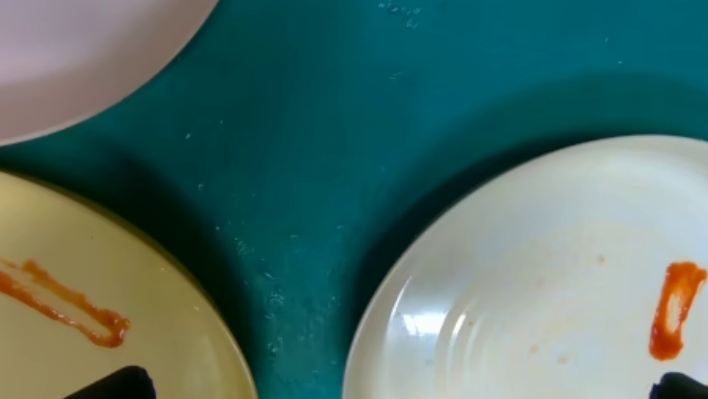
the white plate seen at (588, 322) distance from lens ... 191 mm
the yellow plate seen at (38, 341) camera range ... 180 mm
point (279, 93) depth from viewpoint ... 160 mm
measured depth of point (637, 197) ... 171 mm
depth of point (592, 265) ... 182 mm
